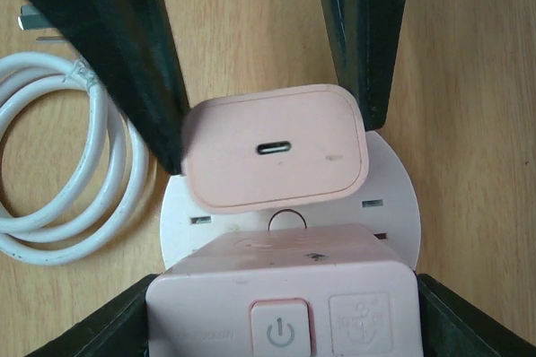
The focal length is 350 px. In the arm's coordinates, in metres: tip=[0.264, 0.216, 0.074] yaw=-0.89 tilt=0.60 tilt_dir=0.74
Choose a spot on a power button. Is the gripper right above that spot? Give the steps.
Power button: at (280, 321)
Going straight down, the gripper lands at: (287, 293)
Offset right in the picture ≈ -0.001 m
Offset up in the picture ≈ -0.001 m
Picture right, in the arm's axes = (cos(yaw), sin(yaw)) = (cos(-0.89), sin(-0.89)) = (0.629, -0.777)
Picture up, in the arm's axes = (-sin(yaw), cos(yaw)) = (0.777, 0.629)
Move = offset right · picture right + offset up · picture up = -0.001 · (0.629, -0.777) + (-0.001) · (0.777, 0.629) = (-0.001, 0.000) m
Target = tip + move = (0.264, 0.216) + (-0.001, 0.000) = (0.263, 0.216) m
Length of the move = √((-0.001)² + 0.000²) = 0.001 m
Lined up (within 0.02 m)? 0.001 < 0.02, so yes
